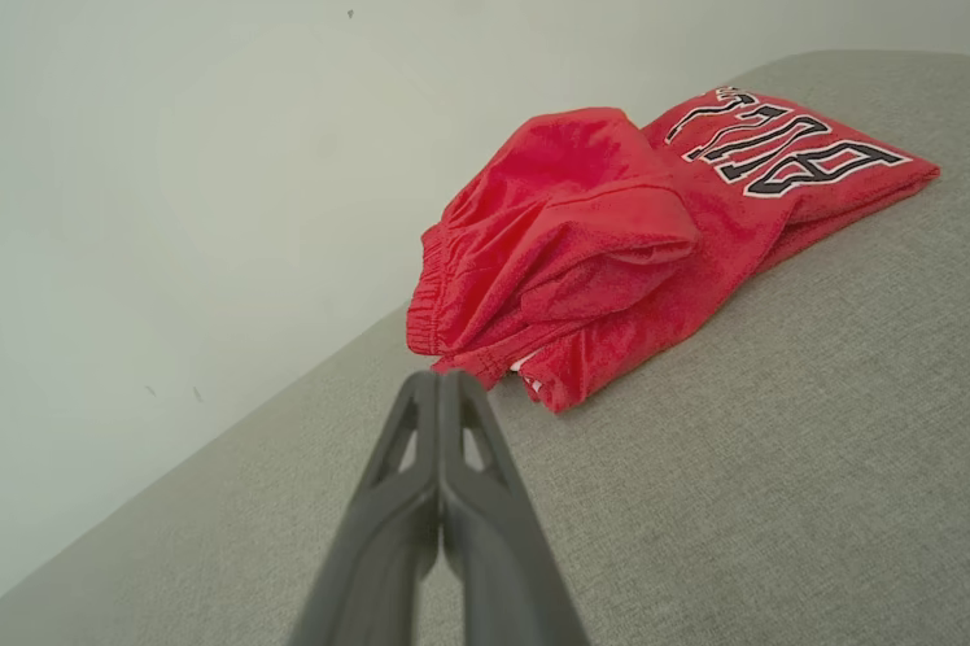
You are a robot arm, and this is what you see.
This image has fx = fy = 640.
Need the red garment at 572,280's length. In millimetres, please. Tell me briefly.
About 235mm.

